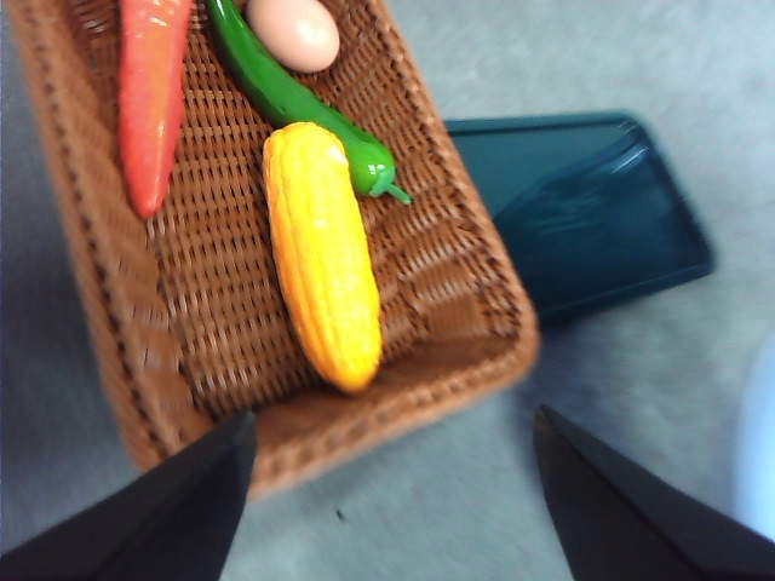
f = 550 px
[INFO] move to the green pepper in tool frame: 5.4 cm left, then 6.2 cm up, then 23.1 cm forward
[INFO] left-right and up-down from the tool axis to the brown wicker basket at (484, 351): 4.4 cm right, then 5.6 cm down
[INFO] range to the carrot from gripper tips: 22.9 cm
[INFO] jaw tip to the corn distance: 14.9 cm
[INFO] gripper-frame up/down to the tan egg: 10.2 cm up
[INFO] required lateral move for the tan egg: left
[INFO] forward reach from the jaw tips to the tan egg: 25.4 cm
